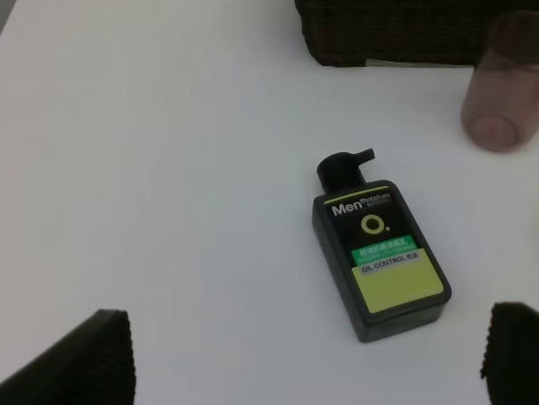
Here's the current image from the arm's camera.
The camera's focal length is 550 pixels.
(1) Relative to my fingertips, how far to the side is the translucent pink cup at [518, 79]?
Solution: Right 16.0 centimetres.
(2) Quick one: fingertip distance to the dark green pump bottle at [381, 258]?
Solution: 25.9 centimetres.
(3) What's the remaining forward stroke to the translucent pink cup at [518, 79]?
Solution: 29.9 centimetres.
